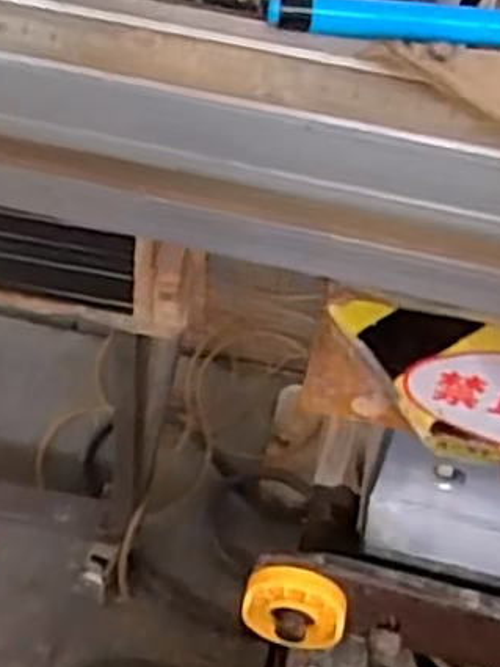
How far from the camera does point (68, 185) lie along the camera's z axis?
346 mm

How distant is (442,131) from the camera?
0.983 ft

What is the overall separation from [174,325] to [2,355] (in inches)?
38.71

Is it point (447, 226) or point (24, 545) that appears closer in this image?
point (447, 226)

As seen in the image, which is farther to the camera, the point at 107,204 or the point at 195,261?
the point at 195,261

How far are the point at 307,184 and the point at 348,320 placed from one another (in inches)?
2.59

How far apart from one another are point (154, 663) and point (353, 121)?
4.339 ft

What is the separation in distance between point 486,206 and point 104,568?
1.301m

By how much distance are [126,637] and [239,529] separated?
0.887ft

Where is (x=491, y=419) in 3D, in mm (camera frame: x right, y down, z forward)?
(96, 33, 395)

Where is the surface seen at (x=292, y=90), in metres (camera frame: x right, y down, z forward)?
(0.014, -0.079, 0.305)

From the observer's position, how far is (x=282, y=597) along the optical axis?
470 mm

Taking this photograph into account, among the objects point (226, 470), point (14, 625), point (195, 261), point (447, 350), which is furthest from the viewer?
point (226, 470)

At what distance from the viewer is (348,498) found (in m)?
0.568

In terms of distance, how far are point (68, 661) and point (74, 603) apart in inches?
3.69

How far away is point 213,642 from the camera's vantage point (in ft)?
4.998

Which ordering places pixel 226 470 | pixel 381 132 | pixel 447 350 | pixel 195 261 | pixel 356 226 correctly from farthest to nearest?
pixel 226 470
pixel 195 261
pixel 447 350
pixel 356 226
pixel 381 132

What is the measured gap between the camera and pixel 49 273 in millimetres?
945

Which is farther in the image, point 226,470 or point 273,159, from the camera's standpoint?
point 226,470

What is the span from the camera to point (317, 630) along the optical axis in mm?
477

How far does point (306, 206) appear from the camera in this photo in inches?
13.01

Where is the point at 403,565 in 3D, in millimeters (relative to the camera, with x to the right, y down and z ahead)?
(73, 110, 482)

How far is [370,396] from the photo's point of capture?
1.306ft
